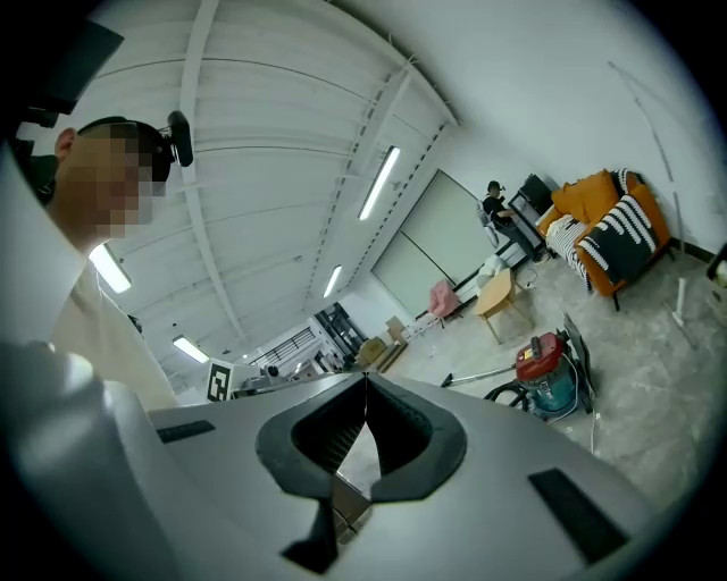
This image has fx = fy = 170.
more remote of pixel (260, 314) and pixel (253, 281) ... Pixel (260, 314).
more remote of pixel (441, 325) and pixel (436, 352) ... Pixel (441, 325).
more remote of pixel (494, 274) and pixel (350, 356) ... Pixel (350, 356).
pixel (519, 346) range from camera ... 1.26 meters.
